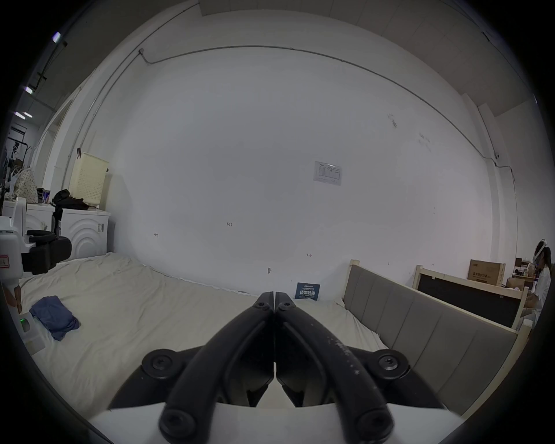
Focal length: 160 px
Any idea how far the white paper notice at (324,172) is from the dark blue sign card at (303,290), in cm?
around 91.1 cm

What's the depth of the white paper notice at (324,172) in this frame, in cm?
around 119.8 cm

